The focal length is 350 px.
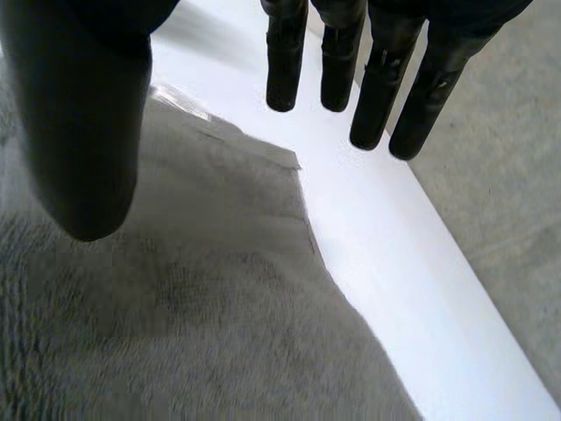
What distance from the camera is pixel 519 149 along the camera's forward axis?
0.524 metres

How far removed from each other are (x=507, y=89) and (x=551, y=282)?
0.299 m

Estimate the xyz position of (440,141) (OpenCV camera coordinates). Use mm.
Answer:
(290, -117, 612)

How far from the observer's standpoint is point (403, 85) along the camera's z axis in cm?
67.0

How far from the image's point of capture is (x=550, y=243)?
488mm

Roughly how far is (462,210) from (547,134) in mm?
160

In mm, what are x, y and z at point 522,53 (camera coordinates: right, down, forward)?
(381, -239, 531)

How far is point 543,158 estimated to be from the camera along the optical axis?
0.501m

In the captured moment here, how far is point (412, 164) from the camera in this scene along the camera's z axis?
0.646 metres

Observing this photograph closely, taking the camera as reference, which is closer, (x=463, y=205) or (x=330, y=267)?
(x=330, y=267)

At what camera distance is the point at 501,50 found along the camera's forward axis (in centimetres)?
55.2

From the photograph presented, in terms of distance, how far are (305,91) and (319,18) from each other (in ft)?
1.077

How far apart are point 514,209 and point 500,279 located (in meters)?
0.110

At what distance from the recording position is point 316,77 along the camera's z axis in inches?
22.61

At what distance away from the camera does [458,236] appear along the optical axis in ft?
1.889

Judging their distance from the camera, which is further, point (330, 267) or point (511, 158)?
point (511, 158)

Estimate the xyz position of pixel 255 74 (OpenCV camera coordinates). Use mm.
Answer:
(-27, -167, 432)

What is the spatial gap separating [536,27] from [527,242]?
1.071 ft

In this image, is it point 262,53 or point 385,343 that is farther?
point 262,53

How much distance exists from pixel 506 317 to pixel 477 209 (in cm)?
17.1

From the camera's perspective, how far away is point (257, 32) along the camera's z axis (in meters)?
0.517
